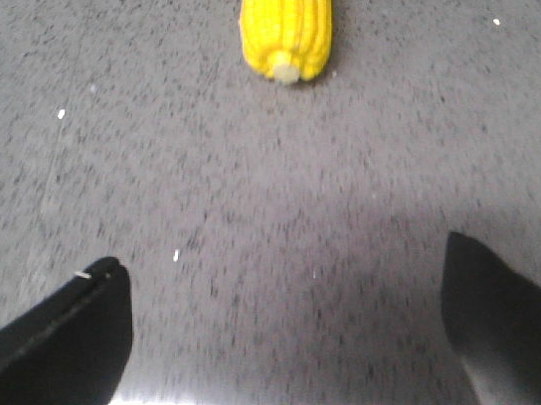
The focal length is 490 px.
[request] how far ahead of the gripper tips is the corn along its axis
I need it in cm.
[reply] ~17 cm.
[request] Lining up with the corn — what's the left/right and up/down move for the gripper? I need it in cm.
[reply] 0 cm to the left, 6 cm up.
